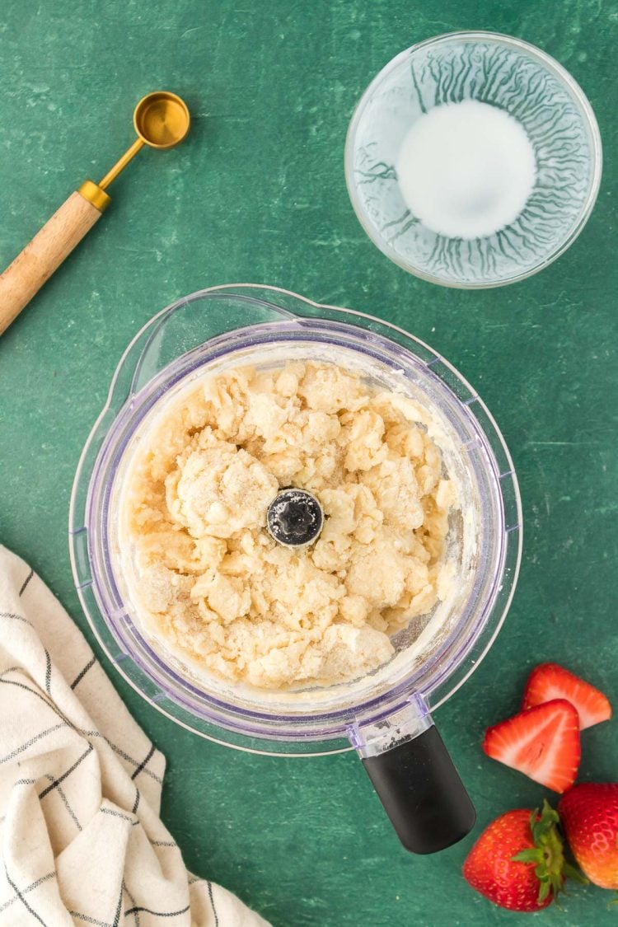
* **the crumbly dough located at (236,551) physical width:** 148 mm
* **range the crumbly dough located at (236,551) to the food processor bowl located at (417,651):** 95 mm
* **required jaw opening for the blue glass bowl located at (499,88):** 117 mm
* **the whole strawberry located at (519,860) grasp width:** 45 mm
